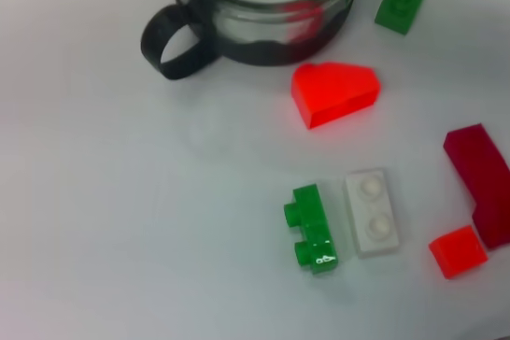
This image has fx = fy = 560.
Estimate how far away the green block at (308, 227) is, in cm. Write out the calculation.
True size: about 3.3 cm
Endpoints: (297, 189), (321, 271)
Size in pixels = sqrt((321 - 297)^2 + (271 - 189)^2) = 85 px
Distance from the camera = focal length * true size / size in pixels = 560 * 3.3 / 85 = 21.7 cm
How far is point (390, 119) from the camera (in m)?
0.243
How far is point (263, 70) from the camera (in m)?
0.245
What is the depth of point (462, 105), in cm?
24.7
